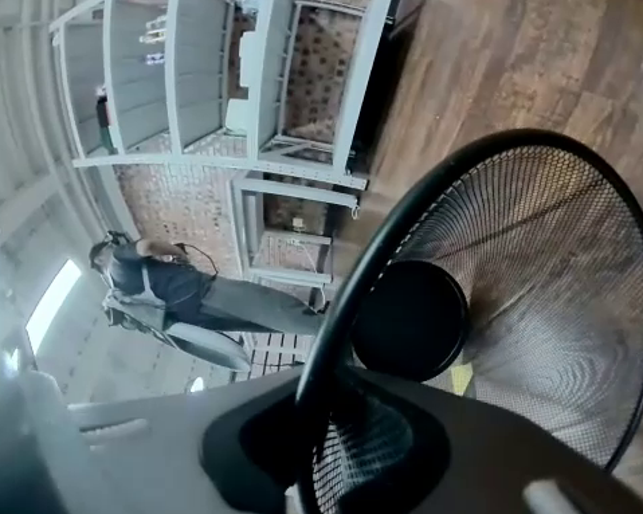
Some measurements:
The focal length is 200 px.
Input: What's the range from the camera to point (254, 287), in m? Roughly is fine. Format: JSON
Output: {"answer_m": 0.93}
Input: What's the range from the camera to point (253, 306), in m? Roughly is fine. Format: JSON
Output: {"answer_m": 0.88}
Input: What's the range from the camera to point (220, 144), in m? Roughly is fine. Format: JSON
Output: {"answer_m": 1.34}
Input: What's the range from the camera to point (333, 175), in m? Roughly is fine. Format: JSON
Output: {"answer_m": 0.92}
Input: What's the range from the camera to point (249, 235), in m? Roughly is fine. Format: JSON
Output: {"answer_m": 1.32}
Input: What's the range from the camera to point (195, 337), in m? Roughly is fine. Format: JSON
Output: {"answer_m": 0.76}
